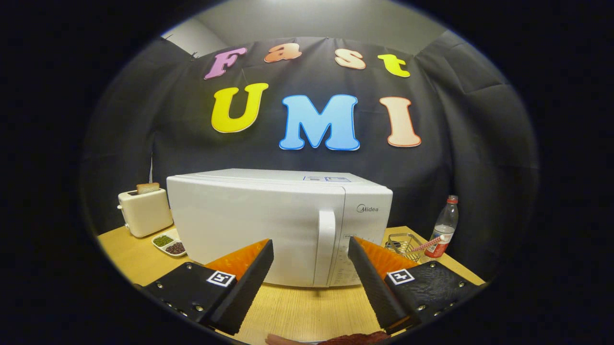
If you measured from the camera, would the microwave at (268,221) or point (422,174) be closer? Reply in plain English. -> The microwave at (268,221) is the nearer one.
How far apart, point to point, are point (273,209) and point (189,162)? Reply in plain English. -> It's about 74 cm.
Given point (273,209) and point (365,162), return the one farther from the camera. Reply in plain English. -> Point (365,162) lies farther out.
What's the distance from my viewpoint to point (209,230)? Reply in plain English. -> About 21 cm.
